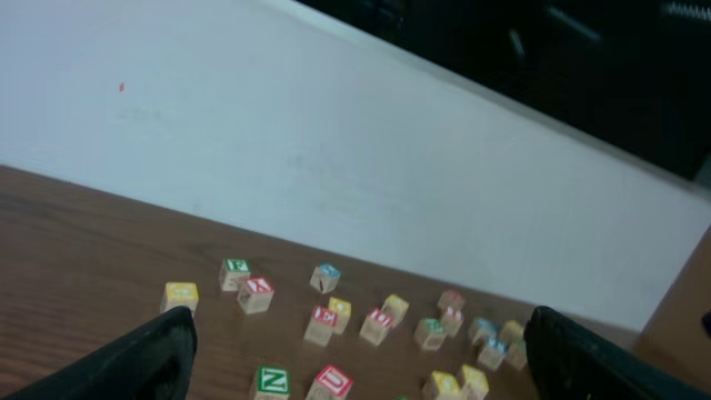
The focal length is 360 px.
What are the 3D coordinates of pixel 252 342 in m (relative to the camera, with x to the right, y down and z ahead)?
(-0.116, 0.156, 0.394)

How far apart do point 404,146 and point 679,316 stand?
2.721 ft

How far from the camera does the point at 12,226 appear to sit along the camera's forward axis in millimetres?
419

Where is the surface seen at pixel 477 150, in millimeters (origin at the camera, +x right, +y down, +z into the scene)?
(218, -92, 662)

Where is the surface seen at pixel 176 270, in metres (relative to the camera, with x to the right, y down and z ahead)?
(-0.231, 0.089, 0.455)

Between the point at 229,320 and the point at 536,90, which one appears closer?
the point at 229,320

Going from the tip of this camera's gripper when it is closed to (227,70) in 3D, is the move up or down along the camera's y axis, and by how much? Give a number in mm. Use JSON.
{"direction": "up", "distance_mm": 229}

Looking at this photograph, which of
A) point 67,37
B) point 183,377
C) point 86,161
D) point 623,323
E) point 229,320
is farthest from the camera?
point 623,323

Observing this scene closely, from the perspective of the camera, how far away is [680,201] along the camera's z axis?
79.8 cm

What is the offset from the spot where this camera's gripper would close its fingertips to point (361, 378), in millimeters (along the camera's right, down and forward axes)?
(5, 167, 311)

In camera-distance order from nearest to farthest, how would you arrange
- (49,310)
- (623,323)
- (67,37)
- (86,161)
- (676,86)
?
(49,310), (67,37), (86,161), (676,86), (623,323)

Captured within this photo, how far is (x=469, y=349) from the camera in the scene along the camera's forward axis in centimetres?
54.3

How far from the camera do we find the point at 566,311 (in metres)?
0.852

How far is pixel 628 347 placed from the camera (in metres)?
0.800

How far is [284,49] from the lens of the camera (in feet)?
1.784

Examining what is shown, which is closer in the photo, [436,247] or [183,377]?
[183,377]

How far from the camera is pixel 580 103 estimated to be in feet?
2.373

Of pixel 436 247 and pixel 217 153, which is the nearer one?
pixel 217 153

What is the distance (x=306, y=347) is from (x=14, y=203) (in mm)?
414

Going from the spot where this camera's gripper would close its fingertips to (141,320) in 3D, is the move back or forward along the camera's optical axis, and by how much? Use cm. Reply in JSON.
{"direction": "forward", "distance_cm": 26.9}

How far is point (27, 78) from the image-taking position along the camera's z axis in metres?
0.497

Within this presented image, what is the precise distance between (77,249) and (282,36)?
1.285 ft

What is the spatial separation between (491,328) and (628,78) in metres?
0.585

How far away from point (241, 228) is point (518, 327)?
19.84 inches

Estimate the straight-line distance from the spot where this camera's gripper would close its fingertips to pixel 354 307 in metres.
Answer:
0.456

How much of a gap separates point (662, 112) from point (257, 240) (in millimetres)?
881

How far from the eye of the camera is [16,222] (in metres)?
0.424
